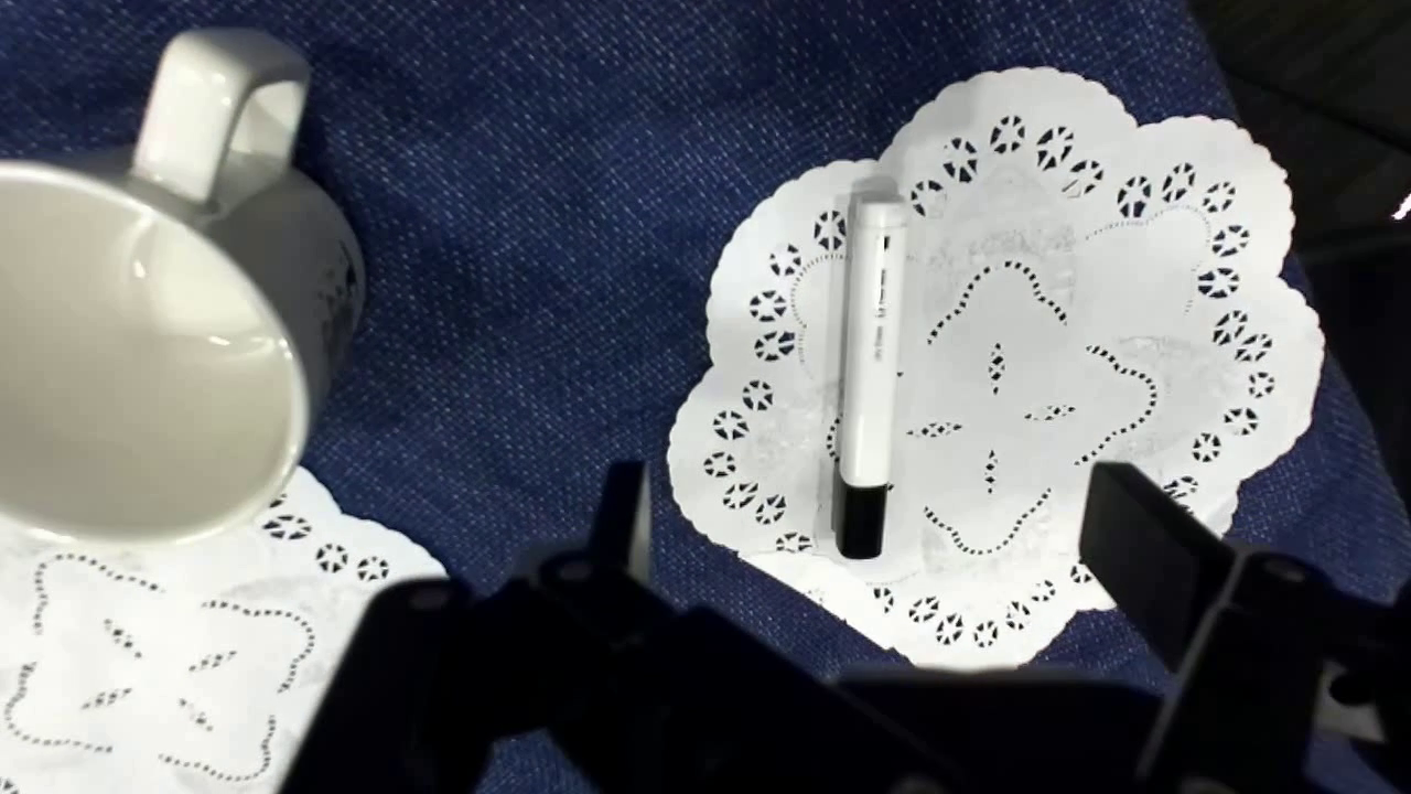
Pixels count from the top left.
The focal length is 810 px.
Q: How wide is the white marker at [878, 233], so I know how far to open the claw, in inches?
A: 0.8
